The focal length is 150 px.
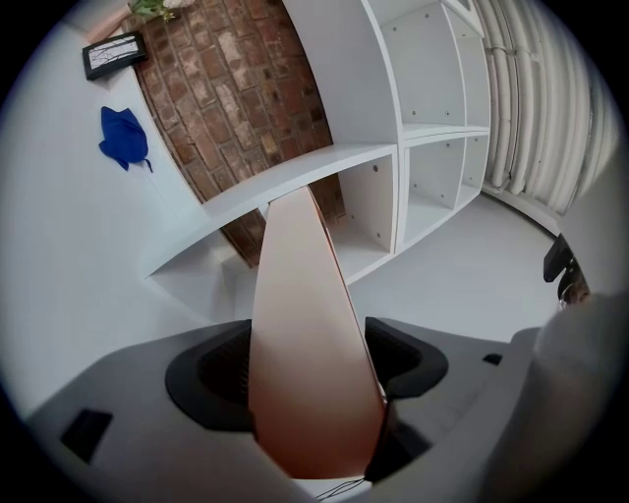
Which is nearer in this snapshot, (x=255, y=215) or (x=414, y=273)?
(x=255, y=215)

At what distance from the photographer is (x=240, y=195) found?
0.222m

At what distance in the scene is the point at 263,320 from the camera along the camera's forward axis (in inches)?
3.71

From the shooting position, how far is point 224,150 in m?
0.341

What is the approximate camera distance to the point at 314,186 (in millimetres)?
510

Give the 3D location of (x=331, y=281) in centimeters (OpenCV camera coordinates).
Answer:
(1.2, 2.1, 10.1)

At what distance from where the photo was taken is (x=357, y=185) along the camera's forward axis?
0.365 meters

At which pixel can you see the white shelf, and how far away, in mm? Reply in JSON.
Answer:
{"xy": [392, 147], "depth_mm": 208}

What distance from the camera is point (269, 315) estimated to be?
0.095 metres

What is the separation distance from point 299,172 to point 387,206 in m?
0.206

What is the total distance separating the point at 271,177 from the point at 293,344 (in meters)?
0.264

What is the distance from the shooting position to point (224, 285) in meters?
0.401

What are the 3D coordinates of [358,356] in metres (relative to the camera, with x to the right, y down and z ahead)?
(0.024, 0.058, 0.069)

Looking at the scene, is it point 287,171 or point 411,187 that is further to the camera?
point 411,187

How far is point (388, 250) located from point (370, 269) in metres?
0.074

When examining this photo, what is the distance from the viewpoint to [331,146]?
34.7 cm

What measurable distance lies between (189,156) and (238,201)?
33.4 centimetres

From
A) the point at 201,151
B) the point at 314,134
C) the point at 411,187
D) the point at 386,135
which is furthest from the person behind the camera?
the point at 411,187
